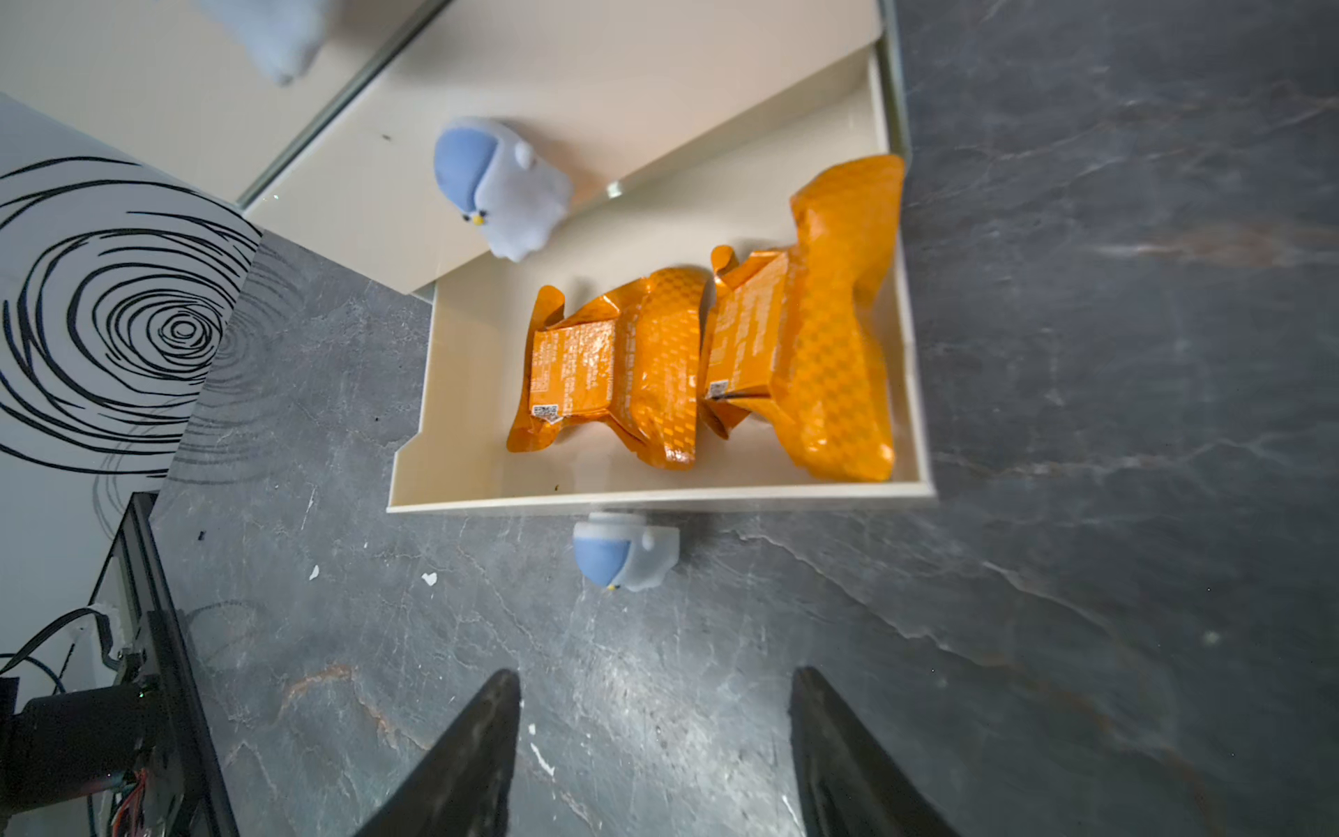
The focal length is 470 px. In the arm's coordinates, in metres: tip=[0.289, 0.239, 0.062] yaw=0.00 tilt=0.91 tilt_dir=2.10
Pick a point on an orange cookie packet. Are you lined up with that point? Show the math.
Orange cookie packet: pixel (792, 356)
Where the gripper would land if it went straight down: (757, 646)
Error right in the image ≈ 0.029 m
Error up in the image ≈ 0.064 m
Image right, in the arm's axes = (cos(yaw), sin(yaw)) = (cos(0.00), sin(0.00)) = (1.000, 0.000)
Image up, in the arm's axes = (-sin(yaw), cos(yaw)) = (0.000, 1.000)
Move = error right · image right + error up · image up = 0.029 · (1.000, 0.000) + 0.064 · (0.000, 1.000) = (0.029, 0.064) m
Goal = tip + move = (0.289, 0.239) + (0.029, 0.064) = (0.318, 0.303) m
Distance to move = √(0.029² + 0.064²) = 0.070 m
Lined up (within 0.02 m)? 0.070 ≥ 0.02, so no
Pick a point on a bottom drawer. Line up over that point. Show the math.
Bottom drawer: pixel (722, 201)
Where the gripper would land if it went straight down: (757, 646)
Error right in the image ≈ -0.004 m
Error up in the image ≈ 0.143 m
Image right, in the arm's axes = (cos(yaw), sin(yaw)) = (cos(0.00), sin(0.00)) = (1.000, 0.000)
Image up, in the arm's axes = (-sin(yaw), cos(yaw)) = (0.000, 1.000)
Move = error right · image right + error up · image up = -0.004 · (1.000, 0.000) + 0.143 · (0.000, 1.000) = (-0.004, 0.143) m
Goal = tip + move = (0.289, 0.239) + (-0.004, 0.143) = (0.285, 0.382) m
Distance to move = √((-0.004)² + 0.143²) = 0.143 m
Lined up already (within 0.02 m)? 0.143 ≥ 0.02, so no
